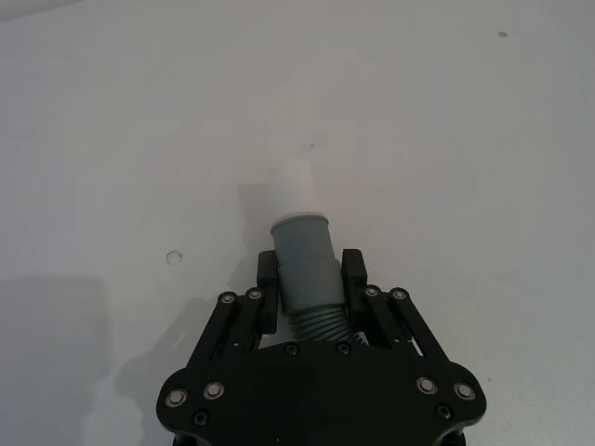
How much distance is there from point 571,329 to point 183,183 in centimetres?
20.4

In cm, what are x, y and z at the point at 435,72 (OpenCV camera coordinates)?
(9.2, -10.0, 23.9)

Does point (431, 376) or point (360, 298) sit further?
point (360, 298)

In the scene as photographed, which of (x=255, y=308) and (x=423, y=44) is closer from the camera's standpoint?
(x=255, y=308)

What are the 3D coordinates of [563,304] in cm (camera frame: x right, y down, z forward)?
(12.9, 3.8, 17.4)

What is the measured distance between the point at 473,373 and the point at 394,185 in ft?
0.32

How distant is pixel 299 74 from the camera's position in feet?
0.76

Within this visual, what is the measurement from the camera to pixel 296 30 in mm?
249

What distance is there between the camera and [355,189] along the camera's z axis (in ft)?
0.64

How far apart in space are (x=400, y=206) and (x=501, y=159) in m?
0.07

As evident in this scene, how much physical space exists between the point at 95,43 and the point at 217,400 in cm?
25.5

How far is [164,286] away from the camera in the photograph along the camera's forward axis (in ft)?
0.57

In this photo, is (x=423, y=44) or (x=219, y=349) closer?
(x=219, y=349)

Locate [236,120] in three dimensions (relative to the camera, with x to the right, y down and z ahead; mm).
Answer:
(-35, -62, 216)

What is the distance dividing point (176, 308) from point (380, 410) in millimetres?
109

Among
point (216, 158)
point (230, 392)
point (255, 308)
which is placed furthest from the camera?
point (216, 158)

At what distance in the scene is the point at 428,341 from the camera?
12.5cm

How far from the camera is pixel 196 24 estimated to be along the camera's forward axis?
0.830ft

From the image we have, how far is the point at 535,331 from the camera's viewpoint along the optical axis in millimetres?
167

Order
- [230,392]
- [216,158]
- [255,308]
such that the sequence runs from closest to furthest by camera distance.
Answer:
[230,392], [255,308], [216,158]

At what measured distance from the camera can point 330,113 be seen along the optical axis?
0.718ft

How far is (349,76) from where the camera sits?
23.2 cm

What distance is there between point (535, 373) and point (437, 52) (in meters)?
0.20
